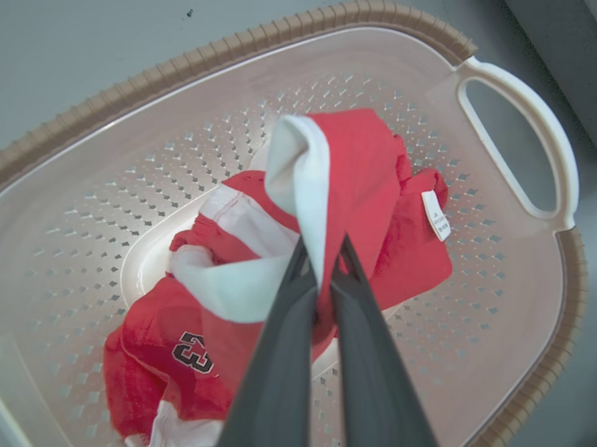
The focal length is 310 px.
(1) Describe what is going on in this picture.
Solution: A dark two-fingered gripper is holding up part of a red and white garment above a pale plastic laundry basket. The rest of the fabric lies bunched in the basket, which has perforated sides, a tan woven-look rim and a white handle. The basket rests on a plain grey surface.
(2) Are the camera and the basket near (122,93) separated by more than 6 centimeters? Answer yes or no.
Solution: Yes
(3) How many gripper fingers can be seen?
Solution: Two fingers
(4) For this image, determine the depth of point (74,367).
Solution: About 17.8 centimeters
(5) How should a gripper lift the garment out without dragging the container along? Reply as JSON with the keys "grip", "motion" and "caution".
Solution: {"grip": "pinch a thick fold of the fabric firmly between the jaws", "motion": "lift slowly straight up until the cloth is clear of the rim", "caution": "avoid catching the perforated sides or the handle"}
